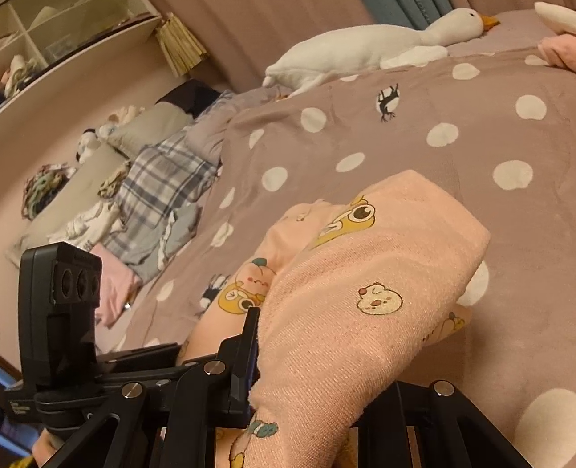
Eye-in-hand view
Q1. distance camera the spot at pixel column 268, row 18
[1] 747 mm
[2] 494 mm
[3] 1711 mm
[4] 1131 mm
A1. 4

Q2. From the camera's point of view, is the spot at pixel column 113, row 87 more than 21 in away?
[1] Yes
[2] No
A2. 1

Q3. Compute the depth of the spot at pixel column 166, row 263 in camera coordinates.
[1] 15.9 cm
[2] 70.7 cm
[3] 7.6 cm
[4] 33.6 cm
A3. 2

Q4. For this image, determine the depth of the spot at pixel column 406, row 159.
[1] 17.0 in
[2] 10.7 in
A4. 1

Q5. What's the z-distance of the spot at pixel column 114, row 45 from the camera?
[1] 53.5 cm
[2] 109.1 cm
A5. 2

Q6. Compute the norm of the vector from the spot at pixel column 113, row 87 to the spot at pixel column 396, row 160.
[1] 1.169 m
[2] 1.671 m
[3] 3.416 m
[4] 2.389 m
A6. 2

